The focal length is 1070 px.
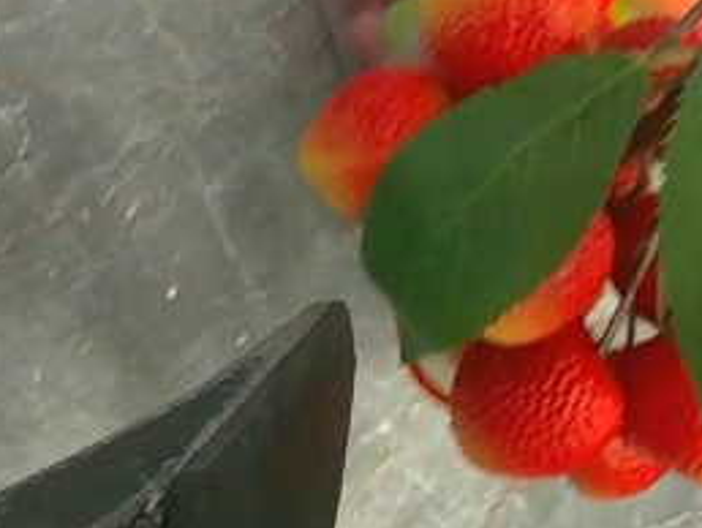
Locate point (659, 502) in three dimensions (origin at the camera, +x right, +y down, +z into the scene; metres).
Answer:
(0.122, 0.095, 0.413)

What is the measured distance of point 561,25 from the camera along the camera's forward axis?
0.208 meters

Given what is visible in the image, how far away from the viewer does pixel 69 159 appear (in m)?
0.330

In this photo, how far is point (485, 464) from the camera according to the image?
0.233 meters

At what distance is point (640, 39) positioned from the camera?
0.214 metres

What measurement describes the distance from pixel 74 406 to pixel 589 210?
0.181 metres

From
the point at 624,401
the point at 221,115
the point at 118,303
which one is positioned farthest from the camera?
the point at 221,115

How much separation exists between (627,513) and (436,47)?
249 millimetres

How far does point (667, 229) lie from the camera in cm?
15.4

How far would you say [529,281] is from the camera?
7.42 inches

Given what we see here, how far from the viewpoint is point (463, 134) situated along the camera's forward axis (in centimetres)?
19.8

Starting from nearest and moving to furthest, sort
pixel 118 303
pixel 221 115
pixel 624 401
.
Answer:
pixel 624 401 < pixel 118 303 < pixel 221 115

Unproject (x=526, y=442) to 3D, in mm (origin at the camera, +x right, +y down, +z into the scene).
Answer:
(37, 37, 223)

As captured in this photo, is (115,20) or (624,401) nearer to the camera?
(624,401)

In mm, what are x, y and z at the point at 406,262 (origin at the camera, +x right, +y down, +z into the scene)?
(11, 0, 199)

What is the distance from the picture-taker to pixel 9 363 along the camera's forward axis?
313mm

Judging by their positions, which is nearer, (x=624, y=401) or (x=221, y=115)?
(x=624, y=401)

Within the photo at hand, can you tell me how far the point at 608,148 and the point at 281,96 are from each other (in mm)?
191

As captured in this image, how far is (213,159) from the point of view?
13.80 inches

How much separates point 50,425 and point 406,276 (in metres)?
0.152

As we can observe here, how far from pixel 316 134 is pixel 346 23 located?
14.8 centimetres
